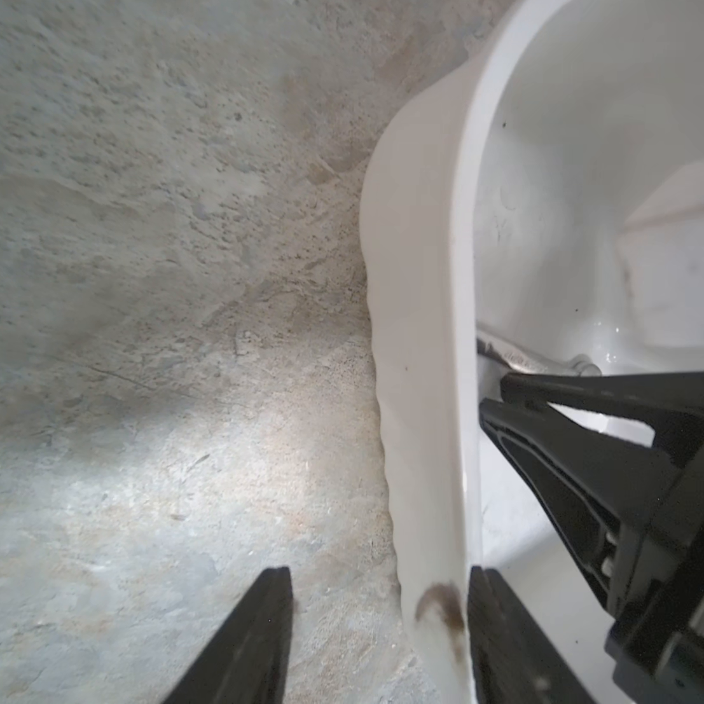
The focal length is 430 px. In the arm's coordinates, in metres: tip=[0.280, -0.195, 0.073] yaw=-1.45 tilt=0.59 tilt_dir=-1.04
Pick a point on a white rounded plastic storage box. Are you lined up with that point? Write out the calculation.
White rounded plastic storage box: at (512, 220)
Spot straight below the gripper: (295, 448)
Error right in the image ≈ 0.084 m
Error up in the image ≈ 0.071 m
Image right, in the arm's axes = (cos(yaw), sin(yaw)) = (cos(-1.45), sin(-1.45)) = (0.121, -0.993)
Image up, in the arm's axes = (-sin(yaw), cos(yaw)) = (0.993, 0.121)
Move = error right × image right + error up × image up = 0.084 × (0.121, -0.993) + 0.071 × (0.993, 0.121) = (0.081, -0.075) m
New position = tip + move = (0.280, -0.195) + (0.081, -0.075) = (0.361, -0.270) m
Distance to move = √(0.081² + (-0.075)²) = 0.110 m
Lined up (within 0.02 m)? 0.110 ≥ 0.02, so no
